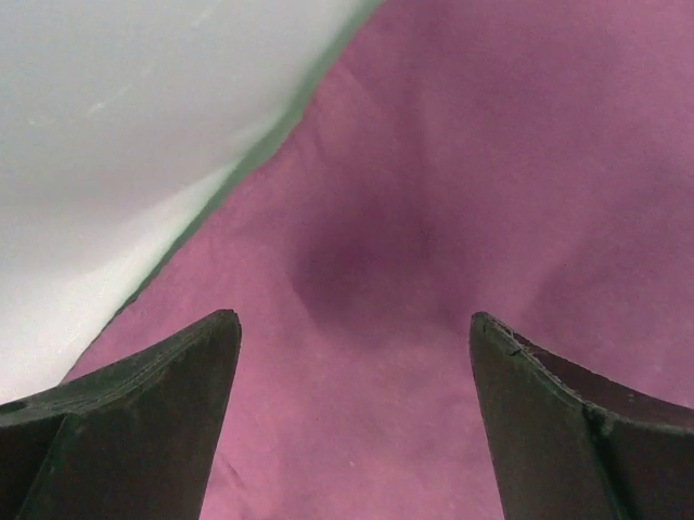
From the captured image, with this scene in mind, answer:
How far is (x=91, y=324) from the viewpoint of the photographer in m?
0.22

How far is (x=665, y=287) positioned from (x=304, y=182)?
4.99 inches

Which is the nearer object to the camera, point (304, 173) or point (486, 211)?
point (486, 211)

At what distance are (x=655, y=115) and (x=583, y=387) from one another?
0.09 m

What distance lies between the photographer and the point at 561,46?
0.435 ft

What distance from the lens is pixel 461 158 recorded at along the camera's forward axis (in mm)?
153

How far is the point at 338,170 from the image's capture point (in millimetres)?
171

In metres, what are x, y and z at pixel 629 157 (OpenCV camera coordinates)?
(0.084, -0.030, 0.134)

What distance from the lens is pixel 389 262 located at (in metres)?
0.17

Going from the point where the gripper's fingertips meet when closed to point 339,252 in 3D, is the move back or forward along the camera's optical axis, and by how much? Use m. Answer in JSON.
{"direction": "forward", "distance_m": 0.031}

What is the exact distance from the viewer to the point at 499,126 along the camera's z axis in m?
0.15

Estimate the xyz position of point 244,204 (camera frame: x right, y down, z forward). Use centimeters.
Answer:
(-4.1, -2.2, 19.1)

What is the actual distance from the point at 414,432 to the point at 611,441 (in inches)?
5.43

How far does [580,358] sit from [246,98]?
0.14 meters

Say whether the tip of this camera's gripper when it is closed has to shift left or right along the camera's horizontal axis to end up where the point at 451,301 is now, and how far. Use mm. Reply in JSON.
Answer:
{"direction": "right", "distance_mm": 36}

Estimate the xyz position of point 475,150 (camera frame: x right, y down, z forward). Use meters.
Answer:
(0.042, -0.036, 0.151)

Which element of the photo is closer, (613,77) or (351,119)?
(613,77)

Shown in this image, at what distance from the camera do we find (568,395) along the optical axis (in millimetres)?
78

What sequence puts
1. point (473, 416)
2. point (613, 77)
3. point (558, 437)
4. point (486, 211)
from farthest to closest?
1. point (473, 416)
2. point (486, 211)
3. point (613, 77)
4. point (558, 437)

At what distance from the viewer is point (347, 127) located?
166 millimetres

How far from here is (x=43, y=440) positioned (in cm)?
6.3

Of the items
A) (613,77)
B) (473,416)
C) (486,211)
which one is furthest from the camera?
(473,416)

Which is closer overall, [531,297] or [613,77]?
[613,77]

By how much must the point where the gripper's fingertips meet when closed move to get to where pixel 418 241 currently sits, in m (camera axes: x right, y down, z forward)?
(0.024, -0.026, 0.018)

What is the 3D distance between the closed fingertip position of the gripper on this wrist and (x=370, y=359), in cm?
4.5

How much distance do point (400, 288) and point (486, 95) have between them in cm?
7.3

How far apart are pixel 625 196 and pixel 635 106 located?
0.03 meters
